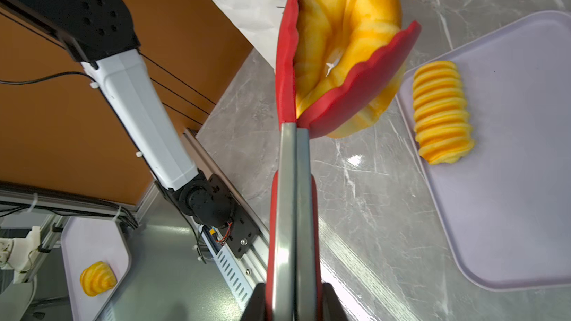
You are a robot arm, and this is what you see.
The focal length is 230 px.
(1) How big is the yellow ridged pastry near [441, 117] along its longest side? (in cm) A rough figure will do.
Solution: Maybe 14 centimetres.
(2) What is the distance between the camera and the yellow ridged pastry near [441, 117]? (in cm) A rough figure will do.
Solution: 31 centimetres, roughly.
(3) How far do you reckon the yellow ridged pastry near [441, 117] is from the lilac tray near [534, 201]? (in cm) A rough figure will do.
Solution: Just about 14 centimetres.
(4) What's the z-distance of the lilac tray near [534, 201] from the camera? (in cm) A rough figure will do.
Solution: Depth: 27 centimetres.
